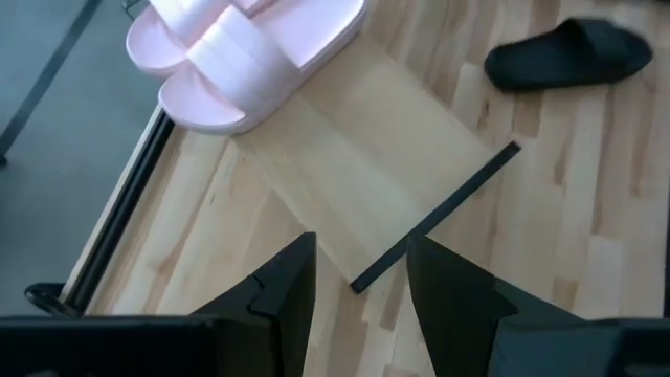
Query: I'd like the distance from the camera to the slanted shelf at (369, 160).
1: 17.9 cm
2: 34.3 cm
Result: 2
Query: I want to know how far the point at (41, 292) is from the camera.
1: 90.2 cm
2: 45.2 cm
3: 22.7 cm
Result: 2
Query: Report the depth difference of the point at (54, 32) with respect to the point at (164, 74).
1: 623.9 cm
2: 61.1 cm
3: 132.5 cm
4: 287.5 cm
Result: 3
Query: Tell me the distance from the viewpoint to the point at (208, 158).
1: 5.8 cm
2: 12.0 cm
3: 51.8 cm
4: 24.9 cm
Result: 3
